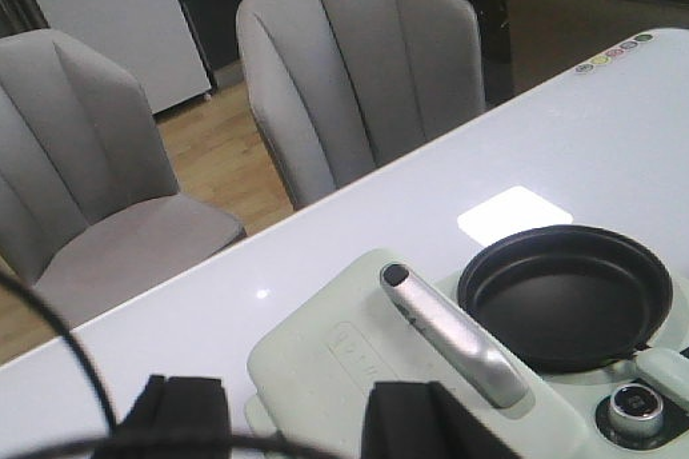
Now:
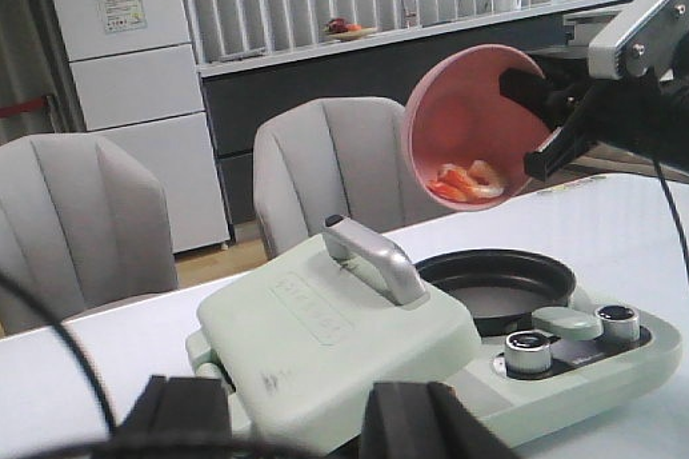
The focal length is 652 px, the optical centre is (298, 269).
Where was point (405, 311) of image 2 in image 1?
[507, 419]
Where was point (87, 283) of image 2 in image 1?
[83, 201]
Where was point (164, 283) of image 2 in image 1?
[164, 186]
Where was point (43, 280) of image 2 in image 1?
[37, 208]
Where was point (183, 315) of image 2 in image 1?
[213, 303]
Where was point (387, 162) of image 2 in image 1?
[390, 26]
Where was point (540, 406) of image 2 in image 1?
out of view
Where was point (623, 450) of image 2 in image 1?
out of view
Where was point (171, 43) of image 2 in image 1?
out of view
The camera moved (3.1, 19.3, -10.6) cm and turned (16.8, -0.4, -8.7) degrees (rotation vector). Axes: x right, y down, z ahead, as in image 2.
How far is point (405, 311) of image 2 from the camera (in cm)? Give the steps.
Match in image 1: (507, 419)
Lens distortion: small
Without the rotation = (507, 419) rotated by (-16.8, 0.4, 8.7) degrees = (495, 678)
Parallax in y = 678 - 311 = 367 px
Pixels from centre = 678 - 269 = 409 px
Depth = (focal length × move down - pixels from centre × move ahead) / parallax = (652 × 19.3 - 409 × (-10.6)) / 367 = (12583.6 - (-4335.4)) / 367 = 16919 / 367 = 46.1 cm
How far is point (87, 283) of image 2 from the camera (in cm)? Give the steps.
Match in image 1: (83, 201)
Lens distortion: small
Without the rotation = (83, 201) rotated by (-16.8, 0.4, 8.7) degrees = (85, 361)
Parallax in y = 361 - 283 = 78 px
Pixels from centre = 361 - 269 = 92 px
Depth = (focal length × move down - pixels from centre × move ahead) / parallax = (652 × 19.3 - 92 × (-10.6)) / 78 = (12583.6 - (-975.2)) / 78 = 13558.8 / 78 = 173.8 cm
